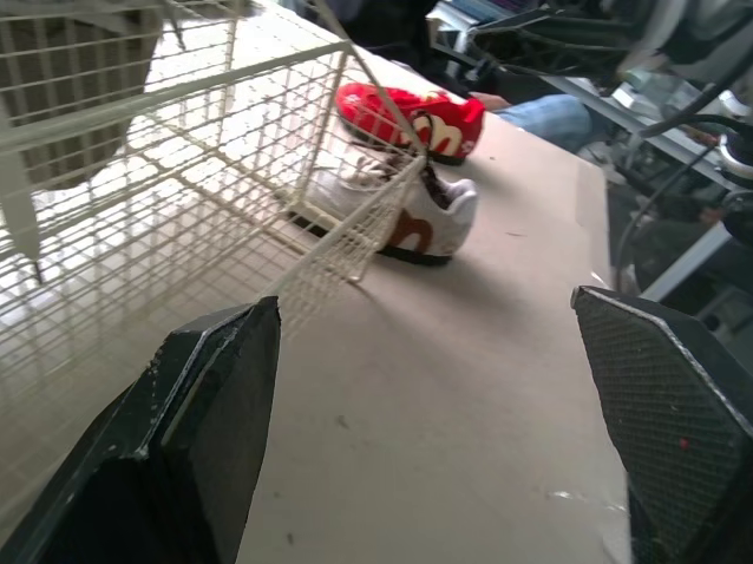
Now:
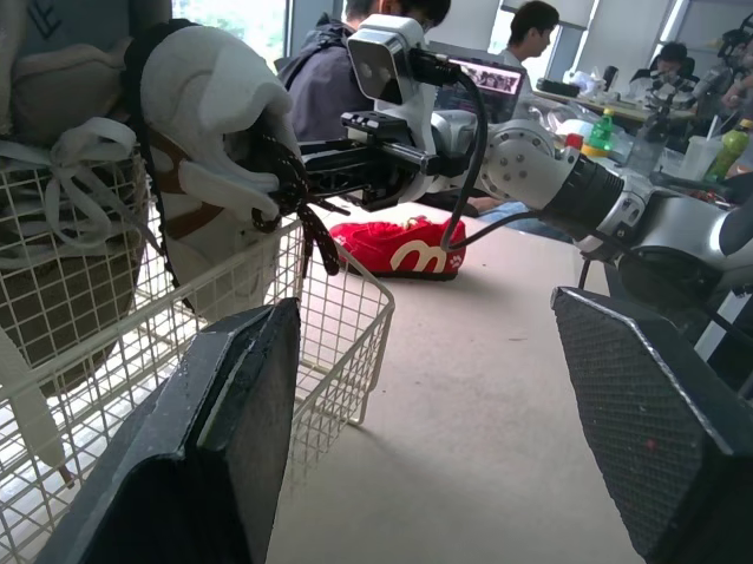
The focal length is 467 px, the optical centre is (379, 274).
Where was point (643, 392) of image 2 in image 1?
on the gripper
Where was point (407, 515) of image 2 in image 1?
[397, 370]
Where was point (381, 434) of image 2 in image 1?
[378, 296]
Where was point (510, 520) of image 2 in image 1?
[489, 390]
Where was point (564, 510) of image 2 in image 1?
[538, 389]
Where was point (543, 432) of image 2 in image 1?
[528, 321]
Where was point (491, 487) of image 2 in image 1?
[476, 360]
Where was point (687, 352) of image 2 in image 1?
on the gripper
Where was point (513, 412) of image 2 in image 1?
[504, 299]
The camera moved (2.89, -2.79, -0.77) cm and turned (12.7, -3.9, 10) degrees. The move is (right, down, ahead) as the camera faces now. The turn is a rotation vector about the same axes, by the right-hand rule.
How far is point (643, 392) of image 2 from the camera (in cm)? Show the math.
Match in image 1: it moves with the camera, so can't triangulate
Depth ≈ 6.9 cm
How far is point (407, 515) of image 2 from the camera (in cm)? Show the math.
Match in image 1: (397, 370)
Lens distortion: small
Corrected for the turn = (397, 370) rotated by (-12.7, 3.9, -10) degrees = (459, 477)
Parallax in x = 459 − 407 = 52 px
Pixels from centre = 459 − 379 = 80 px
Depth = (focal length × move right − pixels from centre × move ahead) / parallax = (467 × 2.89 − 80 × (-0.77)) / 52 = (1349.63 − (-61.6)) / 52 = 1411.23 / 52 = 27.1 cm
